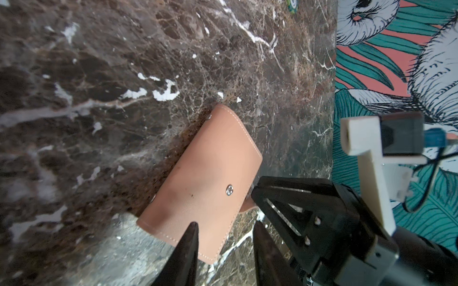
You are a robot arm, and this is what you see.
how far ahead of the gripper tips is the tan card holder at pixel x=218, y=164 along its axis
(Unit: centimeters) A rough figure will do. 5 cm
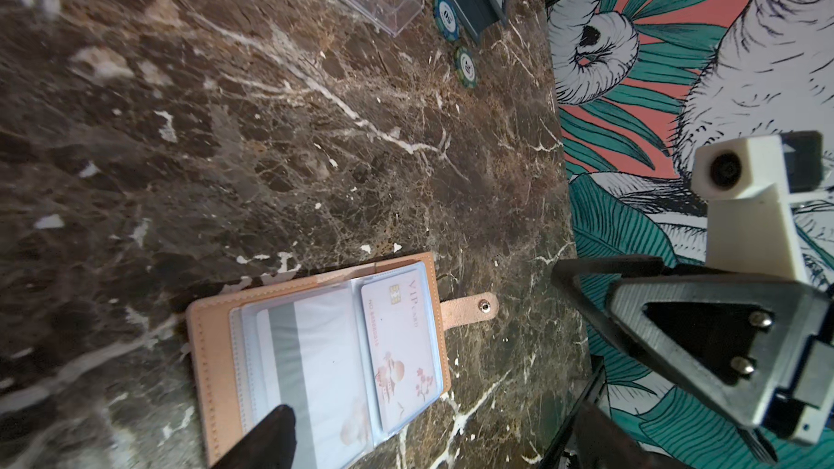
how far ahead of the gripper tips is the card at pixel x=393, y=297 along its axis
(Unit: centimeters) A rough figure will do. 11 cm
